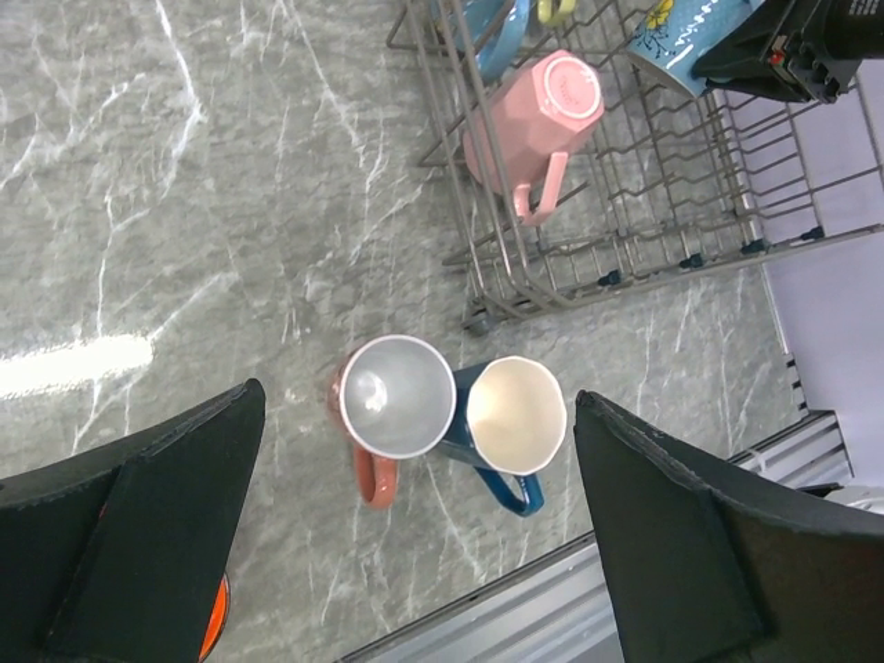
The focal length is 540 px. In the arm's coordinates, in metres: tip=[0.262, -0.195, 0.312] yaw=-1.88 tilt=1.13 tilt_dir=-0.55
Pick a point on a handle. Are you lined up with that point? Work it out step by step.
Handle: pixel (529, 504)
Spot straight below the gripper: (258, 424)
Gap right in the picture ≈ 0.179 m
Gap up in the picture ≈ -0.056 m
Picture right, in the arm's axes = (cos(yaw), sin(yaw)) = (cos(-1.88), sin(-1.88)) = (-0.304, -0.953)
Picture up, in the arm's axes = (-sin(yaw), cos(yaw)) = (0.953, -0.304)
Move = gap right × picture right + gap up × picture up = 0.179 × (-0.304, -0.953) + (-0.056) × (0.953, -0.304) = (-0.108, -0.154) m
Target = tip + move = (0.262, -0.195) + (-0.108, -0.154) = (0.154, -0.349) m
Distance to move = √((-0.108)² + (-0.154)²) = 0.188 m
Lined up (within 0.02 m)? 0.188 ≥ 0.02, so no
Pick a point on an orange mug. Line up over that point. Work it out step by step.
Orange mug: pixel (391, 392)
Spot straight below the gripper: (258, 424)
Gap right in the picture ≈ 0.100 m
Gap up in the picture ≈ 0.028 m
Picture right, in the arm's axes = (cos(yaw), sin(yaw)) = (cos(-1.88), sin(-1.88)) = (-0.304, -0.953)
Picture up, in the arm's axes = (-sin(yaw), cos(yaw)) = (0.953, -0.304)
Move = gap right × picture right + gap up × picture up = 0.100 × (-0.304, -0.953) + 0.028 × (0.953, -0.304) = (-0.004, -0.104) m
Target = tip + move = (0.262, -0.195) + (-0.004, -0.104) = (0.258, -0.299) m
Distance to move = √((-0.004)² + (-0.104)²) = 0.104 m
Lined up before moving (within 0.02 m)? 0.104 ≥ 0.02, so no
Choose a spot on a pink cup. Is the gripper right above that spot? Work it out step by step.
Pink cup: pixel (547, 109)
Spot straight below the gripper: (258, 424)
Gap right in the picture ≈ 0.157 m
Gap up in the picture ≈ 0.220 m
Picture right, in the arm's axes = (cos(yaw), sin(yaw)) = (cos(-1.88), sin(-1.88)) = (-0.304, -0.953)
Picture up, in the arm's axes = (-sin(yaw), cos(yaw)) = (0.953, -0.304)
Move = gap right × picture right + gap up × picture up = 0.157 × (-0.304, -0.953) + 0.220 × (0.953, -0.304) = (0.162, -0.217) m
Target = tip + move = (0.262, -0.195) + (0.162, -0.217) = (0.424, -0.412) m
Distance to move = √(0.162² + (-0.217)²) = 0.271 m
Lined up (within 0.02 m)? 0.271 ≥ 0.02, so no
